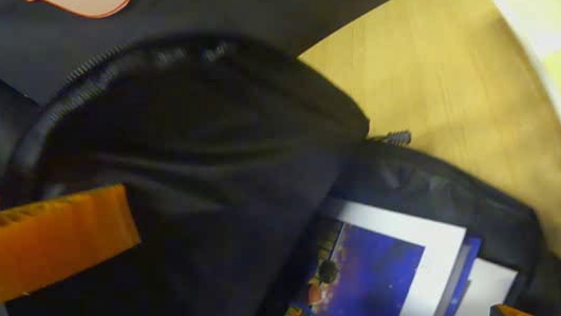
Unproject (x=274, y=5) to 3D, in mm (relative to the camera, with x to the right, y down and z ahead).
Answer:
(-30, -304, 554)

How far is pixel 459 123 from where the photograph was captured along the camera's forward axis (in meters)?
0.31

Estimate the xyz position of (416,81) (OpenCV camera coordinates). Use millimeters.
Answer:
(163, -110, 386)

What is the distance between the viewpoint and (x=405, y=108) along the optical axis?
0.38 metres

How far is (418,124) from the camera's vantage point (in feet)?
1.14

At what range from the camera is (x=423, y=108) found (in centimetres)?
35.4

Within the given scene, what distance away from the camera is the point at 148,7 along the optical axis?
571 mm

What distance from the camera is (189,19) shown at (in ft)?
1.96

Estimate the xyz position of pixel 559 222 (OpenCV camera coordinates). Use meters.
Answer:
(0.202, 0.053, 0.183)

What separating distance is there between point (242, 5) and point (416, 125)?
0.41 m

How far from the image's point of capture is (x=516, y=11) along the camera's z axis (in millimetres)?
227

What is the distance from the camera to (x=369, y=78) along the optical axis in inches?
18.28

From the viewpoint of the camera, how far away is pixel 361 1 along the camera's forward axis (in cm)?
51.1
